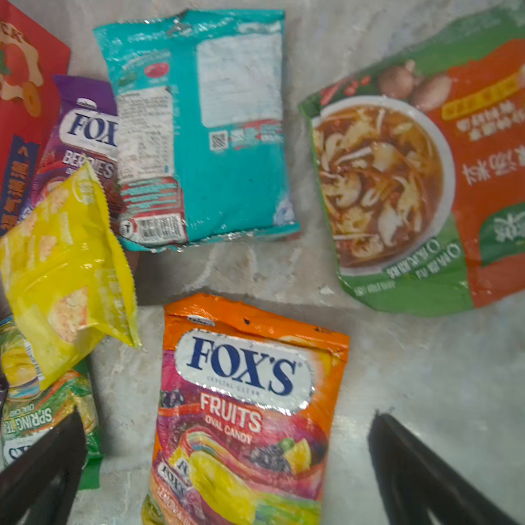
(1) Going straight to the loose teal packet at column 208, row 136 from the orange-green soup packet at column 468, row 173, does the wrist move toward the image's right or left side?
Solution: left
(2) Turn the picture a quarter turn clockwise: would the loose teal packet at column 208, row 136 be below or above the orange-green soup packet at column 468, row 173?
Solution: above
